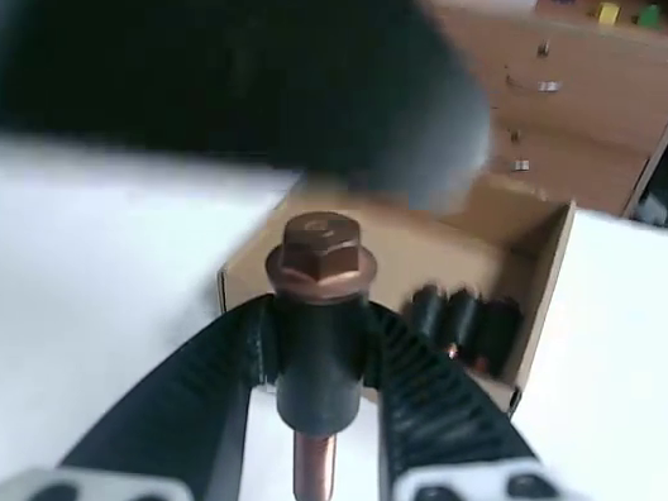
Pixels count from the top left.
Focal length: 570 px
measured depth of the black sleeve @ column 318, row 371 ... 11.9 cm
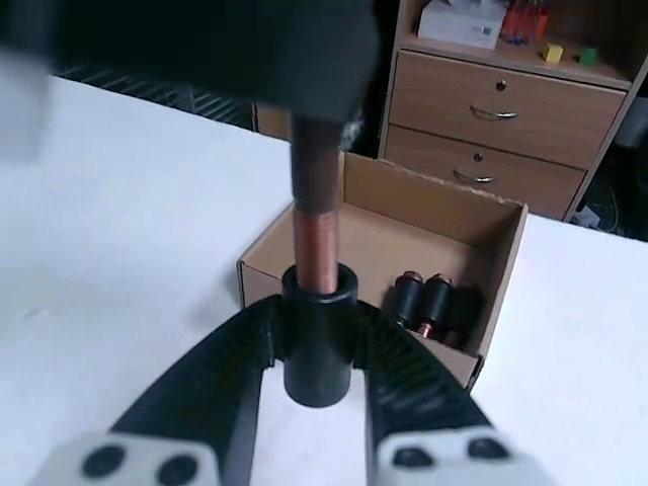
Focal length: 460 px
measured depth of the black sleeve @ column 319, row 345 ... 11.5 cm
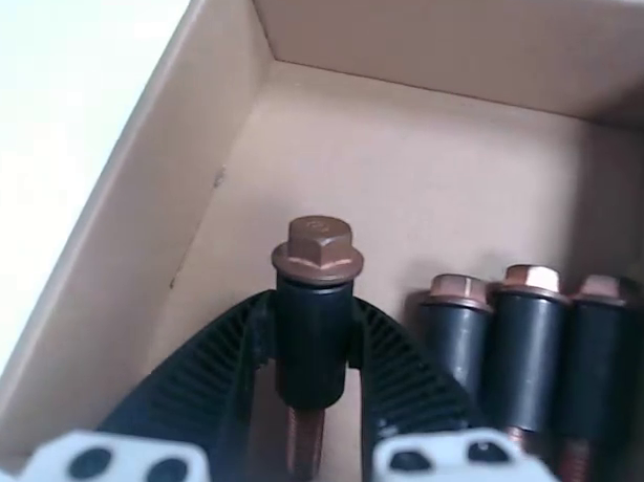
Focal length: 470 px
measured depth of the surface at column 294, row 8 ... 16.4 cm
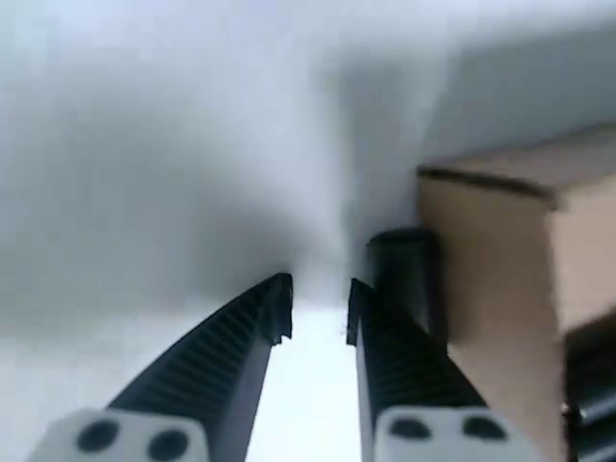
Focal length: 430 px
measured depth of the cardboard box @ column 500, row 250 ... 10.2 cm
